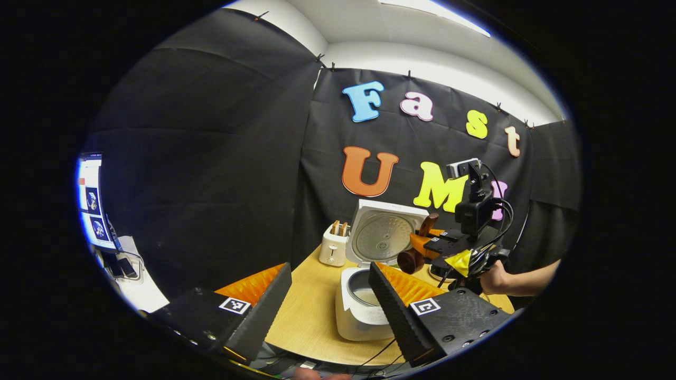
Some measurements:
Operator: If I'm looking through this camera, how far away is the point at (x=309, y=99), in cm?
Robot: Looks like 83.0 cm.
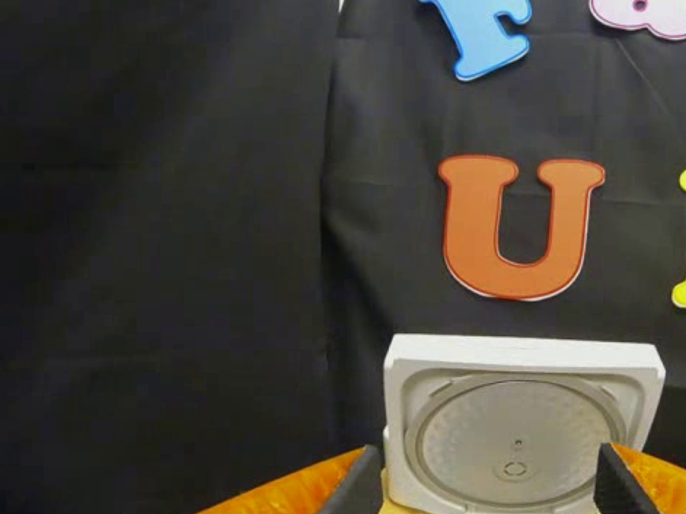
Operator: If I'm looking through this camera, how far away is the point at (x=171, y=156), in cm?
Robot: Looks like 73.0 cm.
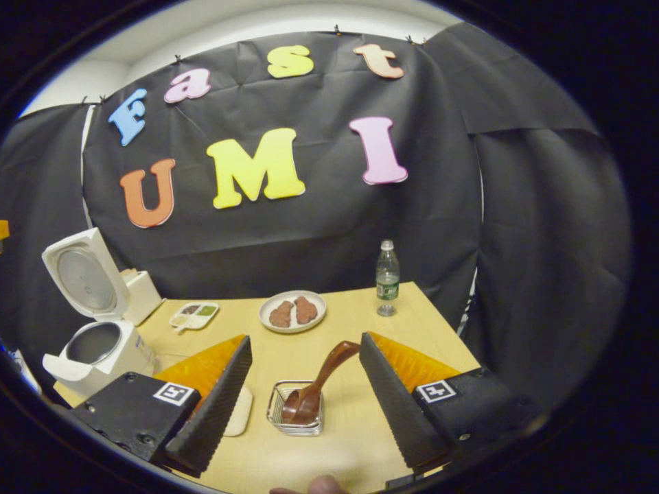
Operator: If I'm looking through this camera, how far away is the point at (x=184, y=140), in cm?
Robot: Looks like 65.1 cm.
